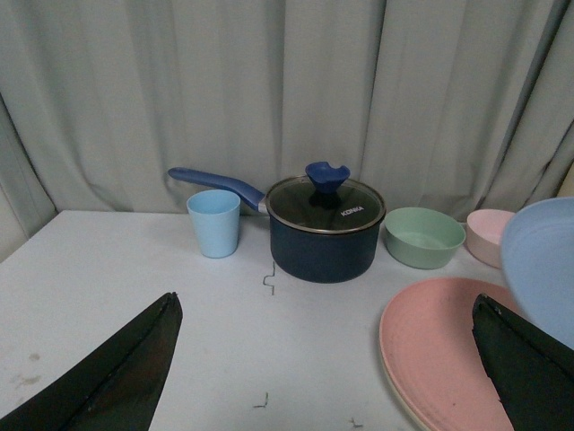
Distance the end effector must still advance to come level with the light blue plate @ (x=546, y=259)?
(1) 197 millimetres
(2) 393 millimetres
(1)
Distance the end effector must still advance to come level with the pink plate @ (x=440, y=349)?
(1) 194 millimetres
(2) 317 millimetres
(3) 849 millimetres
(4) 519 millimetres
(1)
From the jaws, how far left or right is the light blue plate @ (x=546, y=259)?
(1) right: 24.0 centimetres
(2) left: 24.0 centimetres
(1)
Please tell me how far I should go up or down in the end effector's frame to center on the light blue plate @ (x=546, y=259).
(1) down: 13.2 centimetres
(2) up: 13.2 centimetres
(1)
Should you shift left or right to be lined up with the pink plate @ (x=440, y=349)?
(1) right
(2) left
(1)
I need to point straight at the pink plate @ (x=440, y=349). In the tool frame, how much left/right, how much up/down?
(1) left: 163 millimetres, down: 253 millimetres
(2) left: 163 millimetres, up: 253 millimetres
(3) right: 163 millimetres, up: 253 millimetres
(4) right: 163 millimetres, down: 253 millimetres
(4)
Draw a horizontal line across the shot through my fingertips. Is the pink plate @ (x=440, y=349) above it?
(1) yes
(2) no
(2)
